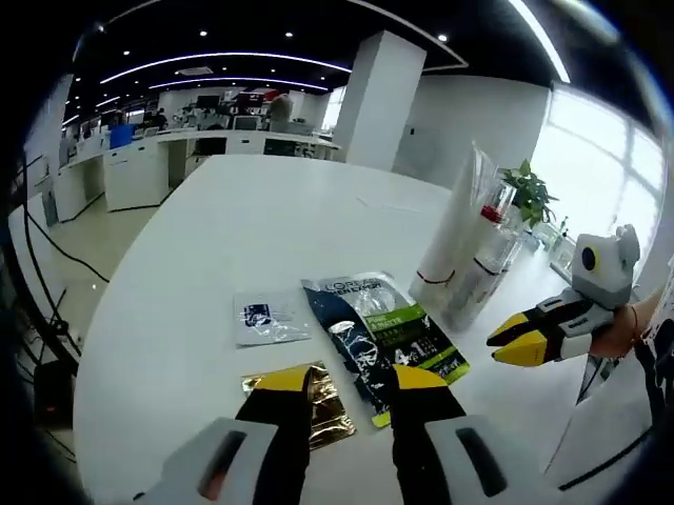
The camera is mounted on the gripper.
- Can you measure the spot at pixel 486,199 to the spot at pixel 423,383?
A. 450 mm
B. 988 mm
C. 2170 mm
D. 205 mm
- D. 205 mm
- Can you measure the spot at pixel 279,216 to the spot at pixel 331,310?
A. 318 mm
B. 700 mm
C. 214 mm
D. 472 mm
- C. 214 mm
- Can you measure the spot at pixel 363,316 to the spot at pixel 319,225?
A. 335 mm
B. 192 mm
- B. 192 mm
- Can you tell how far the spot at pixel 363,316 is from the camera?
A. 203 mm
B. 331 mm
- A. 203 mm
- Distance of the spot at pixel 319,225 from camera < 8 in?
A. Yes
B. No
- B. No
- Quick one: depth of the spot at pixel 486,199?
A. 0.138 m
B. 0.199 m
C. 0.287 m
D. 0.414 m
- B. 0.199 m
